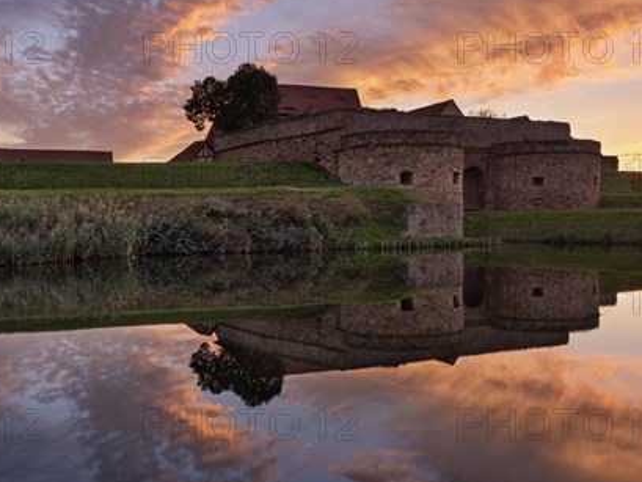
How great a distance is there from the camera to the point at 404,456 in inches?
140

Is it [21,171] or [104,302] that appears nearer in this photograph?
[104,302]

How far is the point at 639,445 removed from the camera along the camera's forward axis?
375 cm

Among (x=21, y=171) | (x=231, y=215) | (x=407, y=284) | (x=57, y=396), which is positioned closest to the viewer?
(x=57, y=396)

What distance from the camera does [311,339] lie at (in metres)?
6.99

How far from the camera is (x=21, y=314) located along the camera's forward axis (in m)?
8.76

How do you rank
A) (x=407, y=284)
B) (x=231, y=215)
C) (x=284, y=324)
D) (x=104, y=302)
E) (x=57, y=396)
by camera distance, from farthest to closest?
(x=231, y=215) → (x=407, y=284) → (x=104, y=302) → (x=284, y=324) → (x=57, y=396)

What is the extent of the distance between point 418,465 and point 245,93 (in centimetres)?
4667

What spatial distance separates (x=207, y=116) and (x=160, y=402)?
158ft

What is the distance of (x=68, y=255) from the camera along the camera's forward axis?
17237 mm

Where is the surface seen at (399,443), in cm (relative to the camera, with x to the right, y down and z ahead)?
(44, 114, 377)

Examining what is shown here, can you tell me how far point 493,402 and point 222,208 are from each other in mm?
18316

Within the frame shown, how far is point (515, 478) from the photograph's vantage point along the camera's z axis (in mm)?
3238

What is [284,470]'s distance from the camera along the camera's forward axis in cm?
335

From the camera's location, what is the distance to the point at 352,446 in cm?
372

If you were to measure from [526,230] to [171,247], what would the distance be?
1750 cm

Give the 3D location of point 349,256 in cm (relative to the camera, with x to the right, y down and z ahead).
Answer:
(87, 49, 2084)

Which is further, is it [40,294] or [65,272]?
[65,272]

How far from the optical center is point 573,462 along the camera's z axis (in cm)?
346

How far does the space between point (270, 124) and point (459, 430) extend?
36.4 m

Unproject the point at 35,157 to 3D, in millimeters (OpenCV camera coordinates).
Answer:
(-26751, -7792, 62161)

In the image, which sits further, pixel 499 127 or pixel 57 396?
pixel 499 127

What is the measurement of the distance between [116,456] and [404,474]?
1.53 meters
